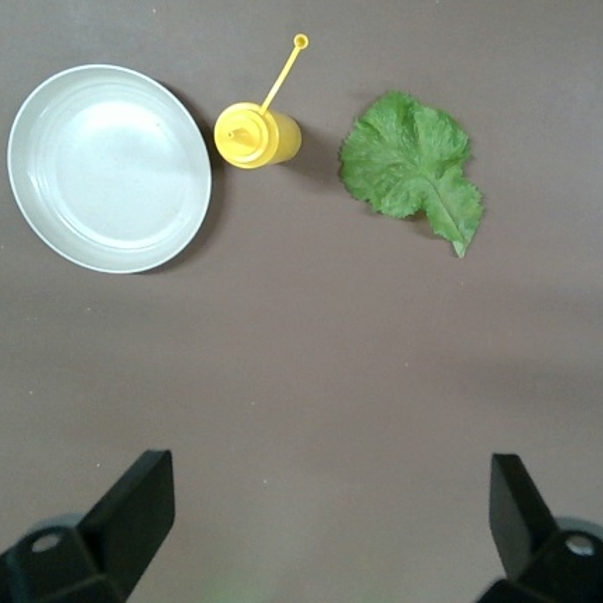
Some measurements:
Work out how far the yellow squeeze bottle is from the camera's viewpoint. Tell me briefly.
I'd say 38.4 cm.
How far are the yellow squeeze bottle at (254, 136) and the cream-white plate at (108, 161) from each other? Tell me briefly.
They're about 23.4 cm apart.
Is the green lettuce leaf's width under 30 cm? Return a boolean.
true
Determine the physical width of the cream-white plate. Tell me briefly.
Approximately 19.6 cm.
